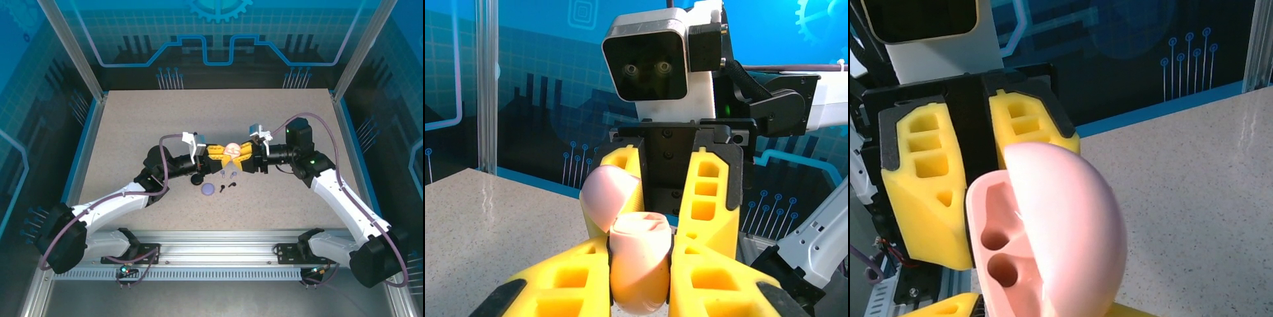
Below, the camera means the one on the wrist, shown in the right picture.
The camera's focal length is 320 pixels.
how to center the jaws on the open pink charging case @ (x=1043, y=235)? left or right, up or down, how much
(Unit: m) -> 0.003 to the right / 0.037 up
